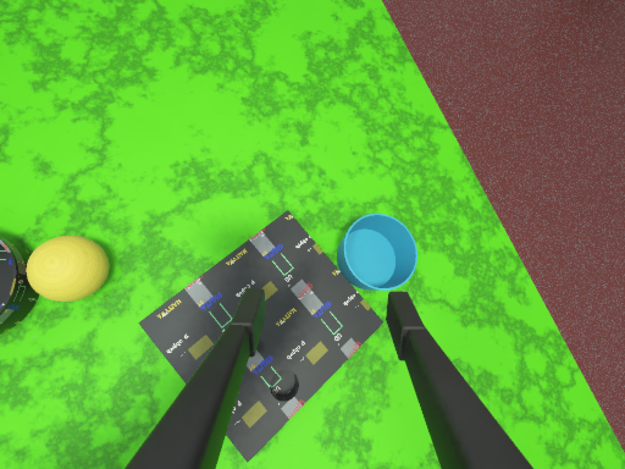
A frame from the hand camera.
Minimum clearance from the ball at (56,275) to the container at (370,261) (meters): 0.25 m
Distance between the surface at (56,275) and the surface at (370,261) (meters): 0.34 m
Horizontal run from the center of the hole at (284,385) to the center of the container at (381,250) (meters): 0.18 m
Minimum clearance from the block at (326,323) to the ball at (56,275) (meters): 0.06 m
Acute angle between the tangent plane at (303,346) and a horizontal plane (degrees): 0°
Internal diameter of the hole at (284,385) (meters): 0.03 m
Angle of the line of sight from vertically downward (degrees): 19°
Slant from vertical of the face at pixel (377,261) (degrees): 90°
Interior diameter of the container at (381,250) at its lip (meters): 0.09 m
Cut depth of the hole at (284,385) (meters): 0.03 m
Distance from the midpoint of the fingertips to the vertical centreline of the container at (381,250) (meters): 0.15 m
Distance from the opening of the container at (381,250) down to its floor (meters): 0.05 m
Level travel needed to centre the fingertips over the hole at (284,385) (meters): 0.07 m
